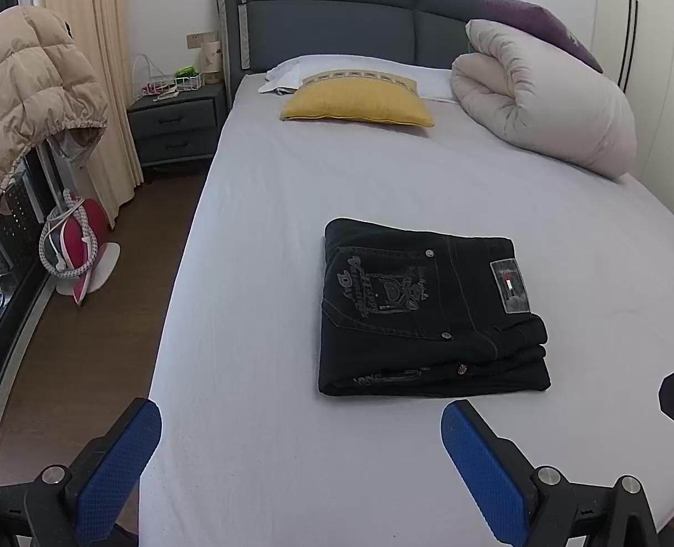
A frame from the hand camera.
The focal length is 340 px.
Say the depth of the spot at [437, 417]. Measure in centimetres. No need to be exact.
24
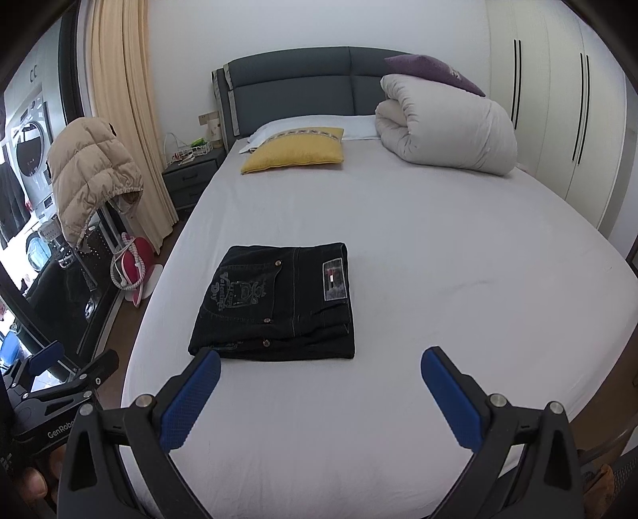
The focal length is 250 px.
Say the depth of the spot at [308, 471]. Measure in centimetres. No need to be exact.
22
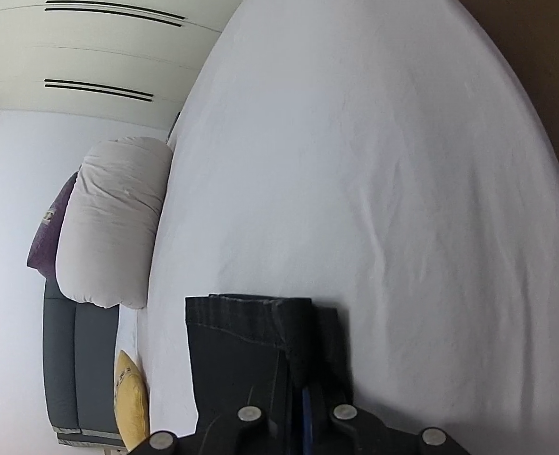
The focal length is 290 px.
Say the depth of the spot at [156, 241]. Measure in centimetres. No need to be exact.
82
